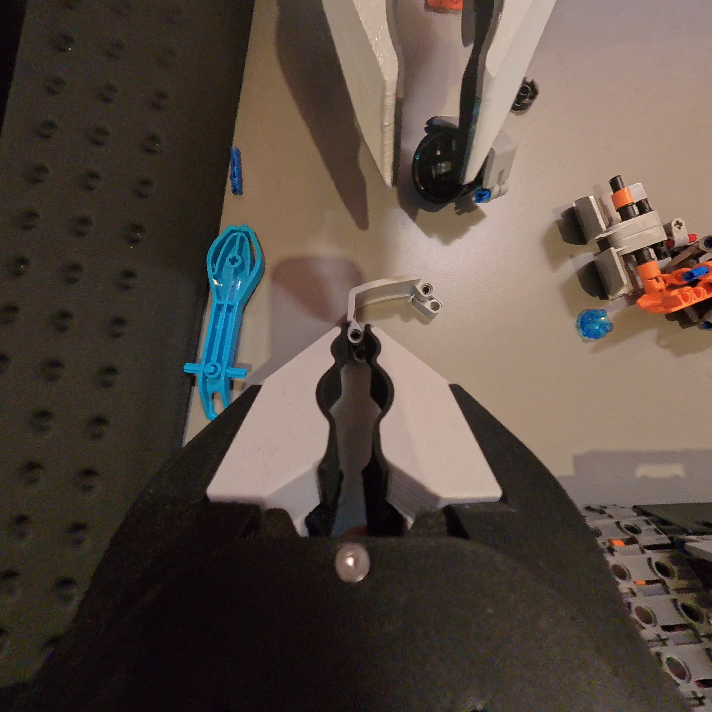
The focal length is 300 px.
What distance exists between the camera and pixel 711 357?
161 mm

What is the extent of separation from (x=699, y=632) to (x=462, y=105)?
0.590 ft

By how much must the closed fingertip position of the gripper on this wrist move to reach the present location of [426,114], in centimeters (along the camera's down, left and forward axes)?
(-12.0, -3.9, 1.4)

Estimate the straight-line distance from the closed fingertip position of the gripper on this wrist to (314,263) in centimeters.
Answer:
4.1

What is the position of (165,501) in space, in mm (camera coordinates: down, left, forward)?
(30, 39, 62)

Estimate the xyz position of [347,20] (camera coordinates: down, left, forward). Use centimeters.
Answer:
(-8.5, 0.2, 7.5)

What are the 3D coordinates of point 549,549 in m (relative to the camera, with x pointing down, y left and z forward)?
(0.036, -0.036, 0.055)

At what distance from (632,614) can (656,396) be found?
0.111 metres

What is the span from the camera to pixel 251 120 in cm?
16.2

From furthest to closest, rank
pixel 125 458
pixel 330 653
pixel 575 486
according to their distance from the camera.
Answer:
1. pixel 575 486
2. pixel 125 458
3. pixel 330 653

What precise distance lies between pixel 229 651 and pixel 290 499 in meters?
0.027

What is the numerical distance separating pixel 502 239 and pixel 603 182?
67 mm

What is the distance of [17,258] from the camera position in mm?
132

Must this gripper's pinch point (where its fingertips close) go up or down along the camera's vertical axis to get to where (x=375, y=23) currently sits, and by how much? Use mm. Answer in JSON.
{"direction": "up", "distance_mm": 67}

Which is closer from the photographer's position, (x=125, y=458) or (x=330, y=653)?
(x=330, y=653)

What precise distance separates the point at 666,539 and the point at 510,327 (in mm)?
103

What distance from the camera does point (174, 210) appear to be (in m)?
0.139

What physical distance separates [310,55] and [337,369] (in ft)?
0.604

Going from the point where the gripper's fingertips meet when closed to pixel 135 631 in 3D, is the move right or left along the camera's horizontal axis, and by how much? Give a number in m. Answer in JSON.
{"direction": "left", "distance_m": 0.031}

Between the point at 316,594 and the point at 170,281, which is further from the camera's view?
the point at 170,281

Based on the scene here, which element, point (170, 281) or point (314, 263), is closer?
point (170, 281)

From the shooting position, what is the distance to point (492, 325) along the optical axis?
0.521 ft

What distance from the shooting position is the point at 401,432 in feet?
0.256

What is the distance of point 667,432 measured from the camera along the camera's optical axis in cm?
15.7

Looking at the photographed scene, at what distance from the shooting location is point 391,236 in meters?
0.161

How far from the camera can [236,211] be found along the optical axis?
6.24 inches

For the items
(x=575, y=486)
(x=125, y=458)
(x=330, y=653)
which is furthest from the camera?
(x=575, y=486)
